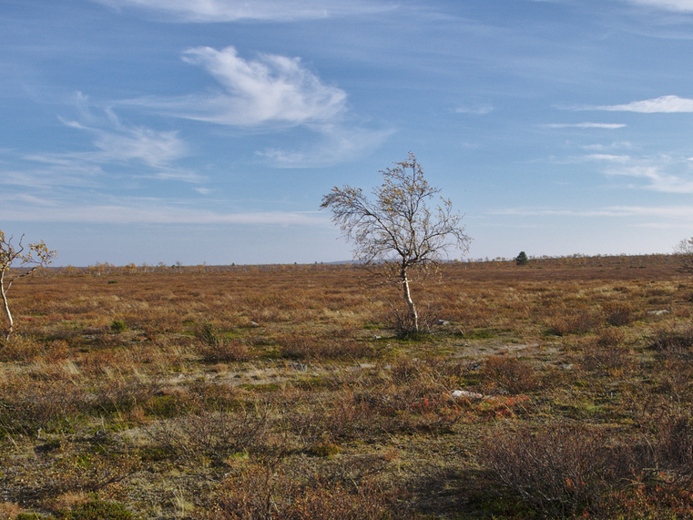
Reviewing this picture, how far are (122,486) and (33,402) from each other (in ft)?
14.2

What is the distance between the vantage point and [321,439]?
8.49 metres

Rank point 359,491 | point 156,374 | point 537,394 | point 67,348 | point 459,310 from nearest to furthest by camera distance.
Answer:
point 359,491
point 537,394
point 156,374
point 67,348
point 459,310

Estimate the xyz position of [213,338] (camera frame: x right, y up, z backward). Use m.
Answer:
(-4.47, -2.65, -18.17)

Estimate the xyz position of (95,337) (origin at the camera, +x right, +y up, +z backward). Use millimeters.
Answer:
(-9333, -2866, -20196)

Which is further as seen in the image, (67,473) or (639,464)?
(67,473)

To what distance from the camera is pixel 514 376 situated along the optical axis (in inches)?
468

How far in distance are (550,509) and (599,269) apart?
7662 centimetres

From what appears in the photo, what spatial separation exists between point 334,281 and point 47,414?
4846 cm

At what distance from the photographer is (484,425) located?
9.08 metres

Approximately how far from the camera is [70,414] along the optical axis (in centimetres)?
1007

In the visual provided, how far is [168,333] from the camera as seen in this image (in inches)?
818

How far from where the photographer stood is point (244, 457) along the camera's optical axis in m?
7.78

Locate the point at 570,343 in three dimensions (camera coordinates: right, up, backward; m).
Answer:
(7.38, -2.75, -16.92)

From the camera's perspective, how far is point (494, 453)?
21.3 ft

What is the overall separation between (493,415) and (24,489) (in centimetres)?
723

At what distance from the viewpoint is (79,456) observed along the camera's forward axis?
812 cm

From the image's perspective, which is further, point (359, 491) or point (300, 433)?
point (300, 433)

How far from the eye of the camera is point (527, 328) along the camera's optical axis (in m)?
20.8

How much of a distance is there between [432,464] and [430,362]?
6.59 metres

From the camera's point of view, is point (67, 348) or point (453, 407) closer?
point (453, 407)

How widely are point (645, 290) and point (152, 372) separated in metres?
33.6

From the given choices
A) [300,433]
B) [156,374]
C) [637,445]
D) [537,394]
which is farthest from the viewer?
[156,374]
